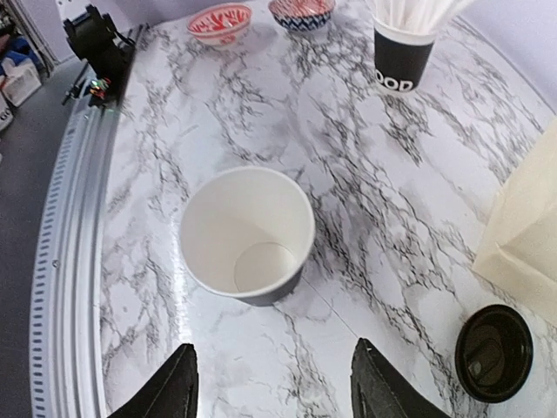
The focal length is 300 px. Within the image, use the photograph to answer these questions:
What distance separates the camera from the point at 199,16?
46.7 cm

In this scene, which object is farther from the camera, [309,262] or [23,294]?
[23,294]

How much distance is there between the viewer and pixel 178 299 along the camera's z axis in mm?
276

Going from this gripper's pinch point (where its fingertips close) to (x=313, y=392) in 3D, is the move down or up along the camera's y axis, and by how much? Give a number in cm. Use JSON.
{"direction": "down", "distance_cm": 10.5}

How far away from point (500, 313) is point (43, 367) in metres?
0.49

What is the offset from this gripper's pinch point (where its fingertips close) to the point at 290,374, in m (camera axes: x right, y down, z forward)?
(0.015, 0.091, 0.137)

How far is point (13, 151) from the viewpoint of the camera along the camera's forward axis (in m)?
0.46

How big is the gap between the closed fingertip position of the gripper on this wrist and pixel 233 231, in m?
0.16

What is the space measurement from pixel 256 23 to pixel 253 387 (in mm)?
593

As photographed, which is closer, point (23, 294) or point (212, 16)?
point (23, 294)

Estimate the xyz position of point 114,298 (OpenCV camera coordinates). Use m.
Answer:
(-0.169, 0.098, 0.283)

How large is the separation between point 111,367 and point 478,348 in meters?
0.35

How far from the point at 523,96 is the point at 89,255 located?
68.6cm

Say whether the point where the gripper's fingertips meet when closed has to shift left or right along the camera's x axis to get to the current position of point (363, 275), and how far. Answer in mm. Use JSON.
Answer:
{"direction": "right", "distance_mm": 84}

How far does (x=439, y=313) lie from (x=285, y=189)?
18.5 cm

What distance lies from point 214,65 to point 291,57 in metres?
0.13

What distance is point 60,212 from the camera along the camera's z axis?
14.01 inches

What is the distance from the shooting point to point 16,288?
0.30 metres

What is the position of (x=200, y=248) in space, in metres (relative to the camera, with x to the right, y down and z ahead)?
(-0.050, 0.029, 0.205)

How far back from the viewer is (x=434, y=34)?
0.885 feet

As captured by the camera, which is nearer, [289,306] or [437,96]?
[289,306]

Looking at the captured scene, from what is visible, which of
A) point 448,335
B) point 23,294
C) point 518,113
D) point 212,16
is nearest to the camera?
point 448,335

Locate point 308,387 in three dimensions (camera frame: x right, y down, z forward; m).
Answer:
(0.032, 0.154, 0.223)

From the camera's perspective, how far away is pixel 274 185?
0.681ft

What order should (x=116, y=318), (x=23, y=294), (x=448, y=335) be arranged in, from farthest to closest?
(x=23, y=294)
(x=116, y=318)
(x=448, y=335)

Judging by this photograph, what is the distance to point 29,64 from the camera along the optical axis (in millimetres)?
543

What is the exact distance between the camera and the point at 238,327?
0.26 metres
